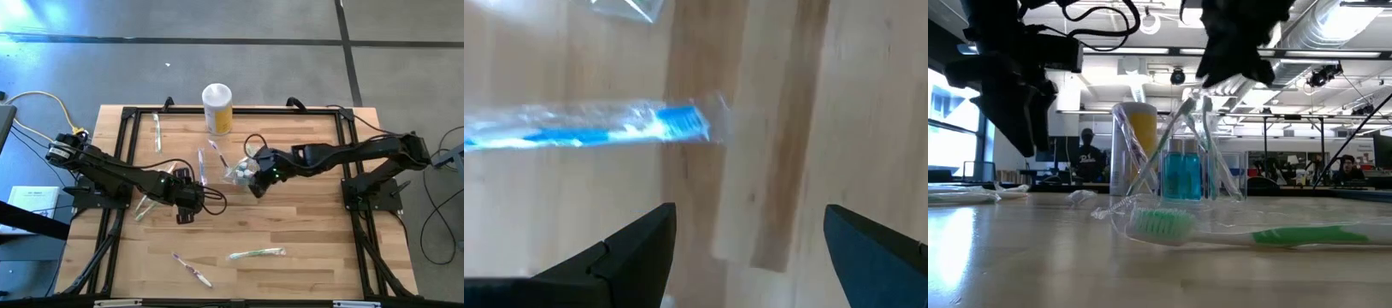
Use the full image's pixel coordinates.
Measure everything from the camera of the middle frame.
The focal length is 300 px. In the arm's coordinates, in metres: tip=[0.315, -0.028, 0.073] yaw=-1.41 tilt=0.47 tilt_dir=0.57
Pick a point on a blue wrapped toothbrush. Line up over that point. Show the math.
Blue wrapped toothbrush: pixel (585, 130)
Where the gripper would land: (763, 211)
Gap right in the image ≈ -0.116 m
Gap up in the image ≈ 0.052 m
Image right, in the arm's axes = (cos(yaw), sin(yaw)) = (cos(-1.41), sin(-1.41)) = (0.160, -0.987)
Image up, in the arm's axes = (-sin(yaw), cos(yaw)) = (0.987, 0.160)
Move = gap right × image right + gap up × image up = -0.116 × (0.160, -0.987) + 0.052 × (0.987, 0.160) = (0.033, 0.123) m
Goal = tip + move = (0.315, -0.028) + (0.033, 0.123) = (0.348, 0.095) m
Length of the move = √(0.033² + 0.123²) = 0.127 m
Lined up before moving (within 0.02 m)? 0.127 ≥ 0.02, so no
